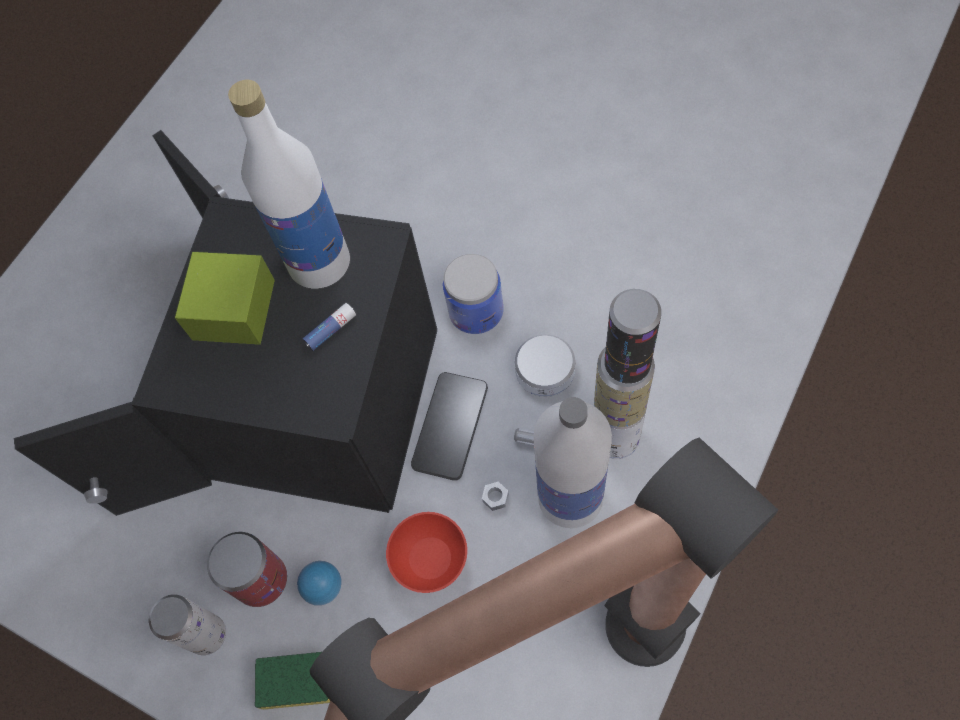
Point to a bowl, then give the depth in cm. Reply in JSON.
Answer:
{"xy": [426, 552], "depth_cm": 127.4}

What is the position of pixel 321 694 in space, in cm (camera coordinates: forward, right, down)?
(118.2, -19.5, 41.1)

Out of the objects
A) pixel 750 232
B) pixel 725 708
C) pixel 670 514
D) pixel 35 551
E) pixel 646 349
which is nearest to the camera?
pixel 670 514

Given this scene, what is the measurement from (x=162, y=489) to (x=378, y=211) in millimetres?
534

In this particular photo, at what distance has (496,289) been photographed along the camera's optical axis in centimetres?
133.9

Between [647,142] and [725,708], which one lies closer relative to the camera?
[647,142]

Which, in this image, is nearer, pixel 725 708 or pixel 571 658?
pixel 571 658

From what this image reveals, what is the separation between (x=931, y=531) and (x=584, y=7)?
1.257 m

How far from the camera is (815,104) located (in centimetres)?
153.6

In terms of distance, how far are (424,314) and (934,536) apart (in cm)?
127.5

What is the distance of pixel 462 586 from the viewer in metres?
1.255

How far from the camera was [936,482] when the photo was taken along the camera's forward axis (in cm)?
201.6

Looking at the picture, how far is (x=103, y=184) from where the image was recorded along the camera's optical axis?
1.576m

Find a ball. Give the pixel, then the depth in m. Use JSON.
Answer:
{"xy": [319, 583], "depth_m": 1.215}

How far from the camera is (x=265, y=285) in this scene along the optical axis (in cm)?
111.6

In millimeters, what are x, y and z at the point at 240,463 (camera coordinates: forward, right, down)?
(1229, -306, 132)

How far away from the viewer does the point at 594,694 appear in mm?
1187

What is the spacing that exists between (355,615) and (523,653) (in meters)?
0.223

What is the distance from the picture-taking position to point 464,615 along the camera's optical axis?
80.5 cm
